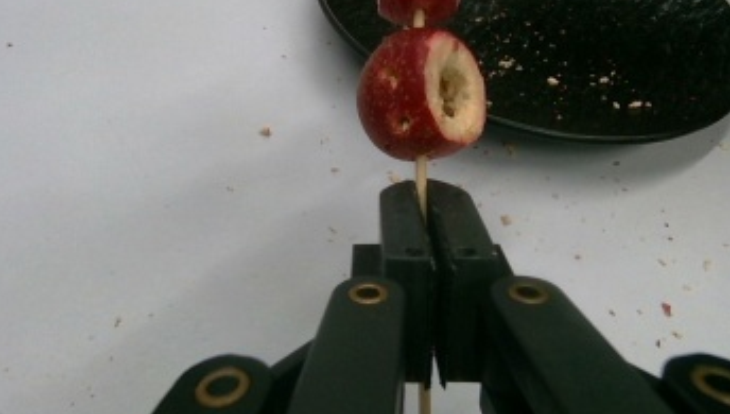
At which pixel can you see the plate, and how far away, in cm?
(614, 35), 22.3 cm

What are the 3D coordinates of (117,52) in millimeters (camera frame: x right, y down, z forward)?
(-108, -68, 200)

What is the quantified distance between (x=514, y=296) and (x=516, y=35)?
0.184 metres

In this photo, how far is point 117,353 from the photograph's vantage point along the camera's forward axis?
129 millimetres

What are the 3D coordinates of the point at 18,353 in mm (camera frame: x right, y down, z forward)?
(-94, 40, 127)

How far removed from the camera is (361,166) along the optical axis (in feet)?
0.571

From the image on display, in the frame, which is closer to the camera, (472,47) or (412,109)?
(412,109)

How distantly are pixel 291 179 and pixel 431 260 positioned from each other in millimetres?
99

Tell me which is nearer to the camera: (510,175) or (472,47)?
(510,175)

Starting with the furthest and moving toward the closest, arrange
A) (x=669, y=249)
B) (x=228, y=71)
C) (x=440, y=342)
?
(x=228, y=71) → (x=669, y=249) → (x=440, y=342)

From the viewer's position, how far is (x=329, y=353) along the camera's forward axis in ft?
0.195

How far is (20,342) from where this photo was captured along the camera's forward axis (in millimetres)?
129

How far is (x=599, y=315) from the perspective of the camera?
14.6cm

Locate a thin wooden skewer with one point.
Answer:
(419, 173)

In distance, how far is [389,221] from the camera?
8.9 centimetres

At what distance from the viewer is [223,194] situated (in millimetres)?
162

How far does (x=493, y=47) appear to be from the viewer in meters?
0.209

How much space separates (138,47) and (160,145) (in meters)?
0.061

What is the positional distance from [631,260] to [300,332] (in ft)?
0.380
